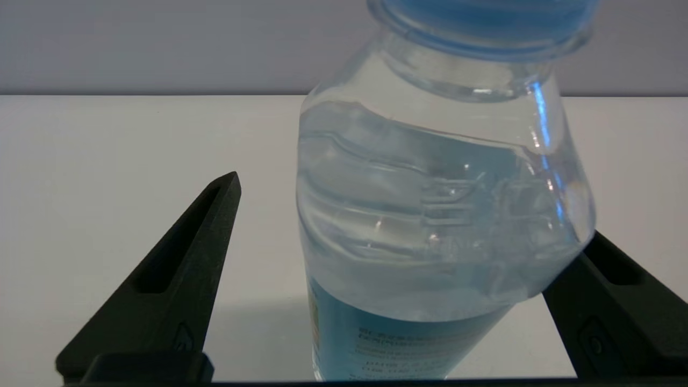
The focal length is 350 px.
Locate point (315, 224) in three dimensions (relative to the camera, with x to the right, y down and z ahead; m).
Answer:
(-0.020, 0.016, 0.202)

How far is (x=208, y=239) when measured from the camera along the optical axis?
0.297ft

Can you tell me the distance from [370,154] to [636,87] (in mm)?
303

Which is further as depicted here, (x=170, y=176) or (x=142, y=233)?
(x=170, y=176)

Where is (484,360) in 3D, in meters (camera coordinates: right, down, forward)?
(0.066, 0.080, 0.168)

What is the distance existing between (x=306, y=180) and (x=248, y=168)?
4.8cm

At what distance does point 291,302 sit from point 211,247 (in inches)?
3.91

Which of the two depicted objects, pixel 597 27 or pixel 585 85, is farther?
pixel 585 85

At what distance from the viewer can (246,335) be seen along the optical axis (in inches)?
6.66

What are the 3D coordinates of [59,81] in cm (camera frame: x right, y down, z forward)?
(-24.1, -9.7, 28.5)

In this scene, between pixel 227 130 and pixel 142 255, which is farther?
pixel 227 130

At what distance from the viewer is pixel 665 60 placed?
12.73 inches

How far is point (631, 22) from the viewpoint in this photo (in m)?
0.292

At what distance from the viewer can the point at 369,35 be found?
0.277m

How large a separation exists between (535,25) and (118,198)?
1.112ft

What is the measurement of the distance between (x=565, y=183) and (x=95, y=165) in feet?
1.088

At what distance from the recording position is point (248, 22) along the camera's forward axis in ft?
0.870

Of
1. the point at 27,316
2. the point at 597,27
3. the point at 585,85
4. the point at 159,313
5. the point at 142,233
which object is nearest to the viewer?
the point at 159,313

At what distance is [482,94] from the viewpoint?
0.299 m

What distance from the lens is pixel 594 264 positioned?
0.264ft

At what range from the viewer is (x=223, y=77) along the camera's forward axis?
29.6 centimetres

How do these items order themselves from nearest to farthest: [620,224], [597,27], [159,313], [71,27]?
[159,313] → [620,224] → [71,27] → [597,27]

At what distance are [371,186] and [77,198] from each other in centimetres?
18.7
